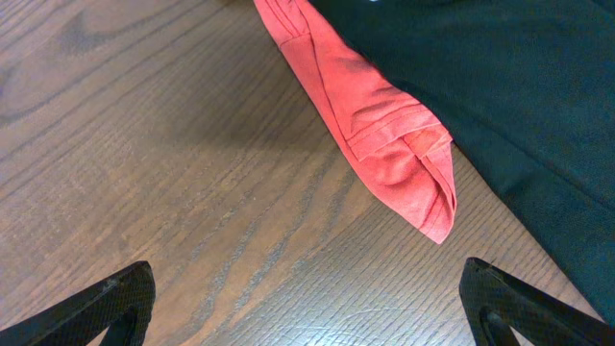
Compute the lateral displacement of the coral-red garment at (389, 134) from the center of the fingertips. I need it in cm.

Right by 5.7 cm.

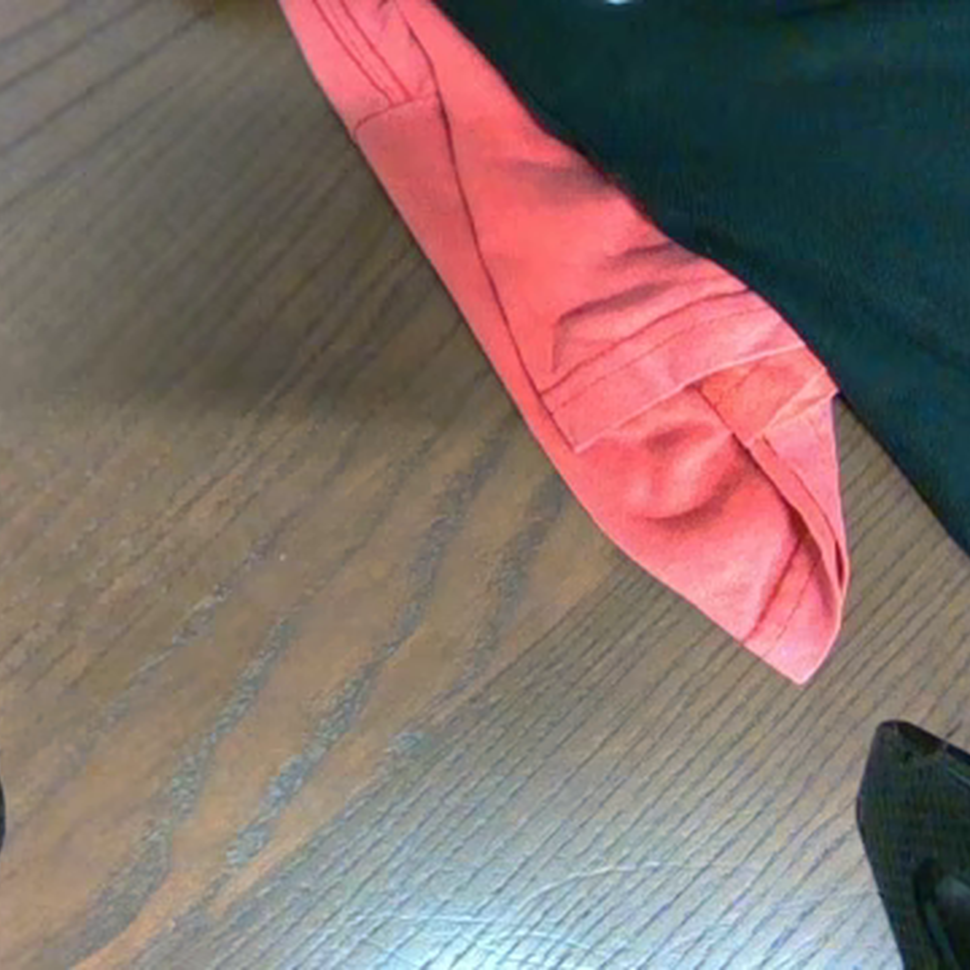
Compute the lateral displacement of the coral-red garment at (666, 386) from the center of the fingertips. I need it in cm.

Right by 5.8 cm.

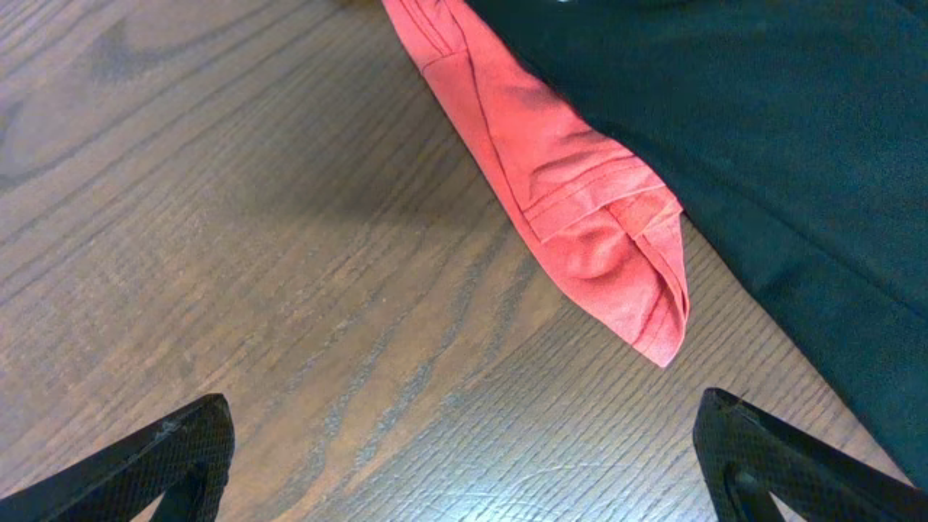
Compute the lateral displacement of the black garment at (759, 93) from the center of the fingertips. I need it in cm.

Right by 14.4 cm.

